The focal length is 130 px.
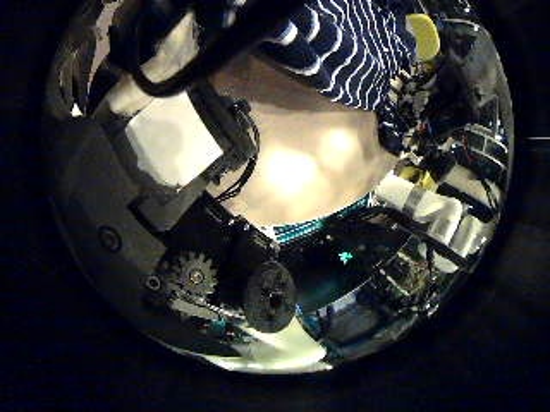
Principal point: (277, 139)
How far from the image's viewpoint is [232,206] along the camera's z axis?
154mm

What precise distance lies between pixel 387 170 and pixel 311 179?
9.59 inches

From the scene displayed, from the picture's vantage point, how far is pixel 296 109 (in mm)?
151

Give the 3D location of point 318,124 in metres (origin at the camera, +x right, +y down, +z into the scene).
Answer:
(0.055, -0.019, 0.165)

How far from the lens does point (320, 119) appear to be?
0.165m

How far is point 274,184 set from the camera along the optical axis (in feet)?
0.541

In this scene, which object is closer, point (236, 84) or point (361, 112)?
point (236, 84)

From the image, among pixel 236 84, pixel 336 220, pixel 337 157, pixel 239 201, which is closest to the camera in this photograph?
pixel 236 84

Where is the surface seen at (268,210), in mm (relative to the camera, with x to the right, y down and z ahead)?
(-12, 102, 172)

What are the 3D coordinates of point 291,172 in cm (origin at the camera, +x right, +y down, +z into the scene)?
(1.9, 4.4, 16.8)

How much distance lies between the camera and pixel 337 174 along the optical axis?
7.76 inches

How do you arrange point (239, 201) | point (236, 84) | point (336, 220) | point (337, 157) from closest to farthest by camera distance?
point (236, 84)
point (239, 201)
point (337, 157)
point (336, 220)

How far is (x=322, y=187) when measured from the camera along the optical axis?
19.3 cm

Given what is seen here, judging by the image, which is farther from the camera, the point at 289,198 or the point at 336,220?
the point at 336,220

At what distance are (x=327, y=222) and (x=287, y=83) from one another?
37.3 cm

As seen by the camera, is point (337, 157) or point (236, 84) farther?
point (337, 157)

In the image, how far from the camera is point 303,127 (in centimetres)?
16.0

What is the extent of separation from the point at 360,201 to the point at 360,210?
0.048 m

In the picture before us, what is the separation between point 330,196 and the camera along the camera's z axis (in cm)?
20.5

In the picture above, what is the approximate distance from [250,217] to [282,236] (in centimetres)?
18.1

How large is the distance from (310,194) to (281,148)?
9.4 centimetres

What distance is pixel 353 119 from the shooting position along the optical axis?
0.183m

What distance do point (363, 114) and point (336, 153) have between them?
0.083 m
